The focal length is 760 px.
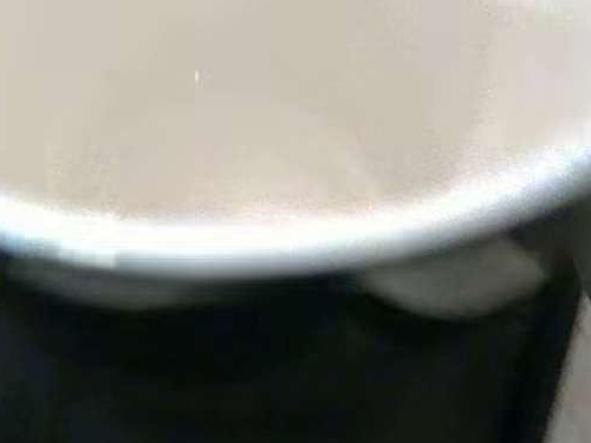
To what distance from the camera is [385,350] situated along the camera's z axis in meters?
0.144

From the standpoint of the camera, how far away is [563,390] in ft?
0.468

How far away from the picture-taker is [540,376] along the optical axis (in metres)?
0.144

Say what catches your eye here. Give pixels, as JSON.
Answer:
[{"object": "cup", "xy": [196, 2]}]

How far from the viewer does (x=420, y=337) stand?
14.5 cm

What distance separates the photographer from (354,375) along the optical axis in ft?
0.471
